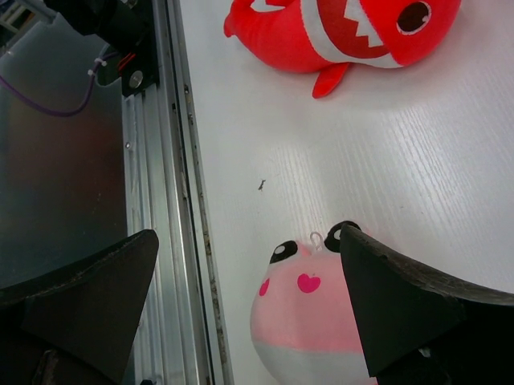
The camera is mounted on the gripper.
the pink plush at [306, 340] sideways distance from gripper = right: 3.5cm
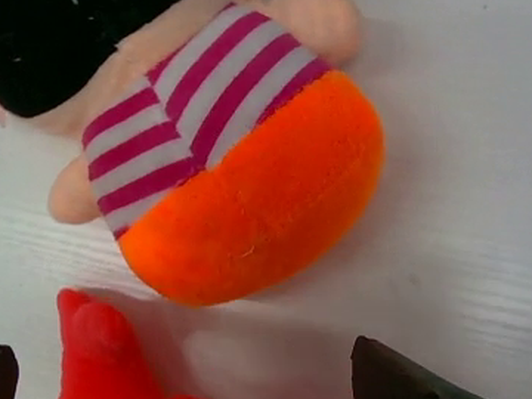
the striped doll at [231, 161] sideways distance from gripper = right: 1.4cm
